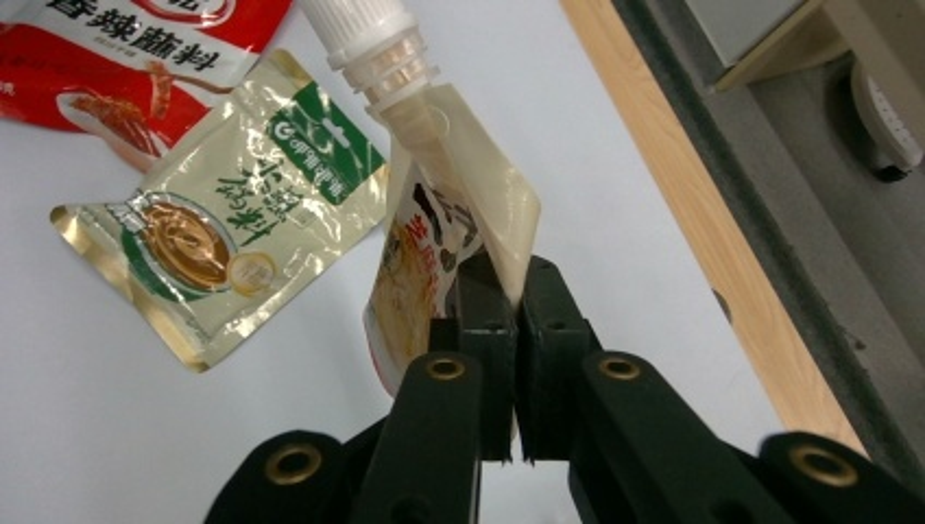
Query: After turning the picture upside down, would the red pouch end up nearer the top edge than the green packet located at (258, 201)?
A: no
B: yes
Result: A: no
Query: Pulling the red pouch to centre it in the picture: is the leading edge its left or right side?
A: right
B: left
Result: A: right
